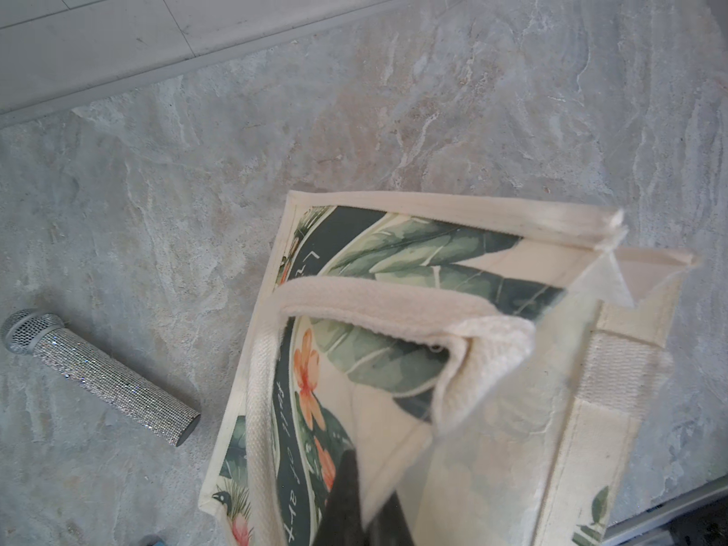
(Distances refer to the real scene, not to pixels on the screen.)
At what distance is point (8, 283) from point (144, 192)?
0.18m

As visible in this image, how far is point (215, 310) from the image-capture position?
0.38m

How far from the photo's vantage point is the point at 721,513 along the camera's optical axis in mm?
366

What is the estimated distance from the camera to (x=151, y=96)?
40.1cm

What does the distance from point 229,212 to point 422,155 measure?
261mm

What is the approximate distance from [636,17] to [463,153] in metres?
0.34

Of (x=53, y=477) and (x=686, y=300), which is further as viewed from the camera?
(x=686, y=300)

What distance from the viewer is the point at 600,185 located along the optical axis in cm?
42.7

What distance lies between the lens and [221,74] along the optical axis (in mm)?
409

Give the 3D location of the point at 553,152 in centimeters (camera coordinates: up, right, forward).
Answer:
(15.5, 26.4, 42.7)

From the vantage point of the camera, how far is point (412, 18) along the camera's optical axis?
43.7 centimetres

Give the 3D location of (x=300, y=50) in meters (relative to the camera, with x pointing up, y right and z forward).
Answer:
(0.279, -0.086, 0.420)

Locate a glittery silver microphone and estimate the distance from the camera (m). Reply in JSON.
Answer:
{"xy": [100, 377], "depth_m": 0.325}

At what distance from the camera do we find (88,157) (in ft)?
1.27

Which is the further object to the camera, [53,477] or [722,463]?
[722,463]

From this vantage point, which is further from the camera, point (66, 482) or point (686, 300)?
point (686, 300)

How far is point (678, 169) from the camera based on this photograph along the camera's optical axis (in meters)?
0.44

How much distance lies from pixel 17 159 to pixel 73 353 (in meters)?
0.25
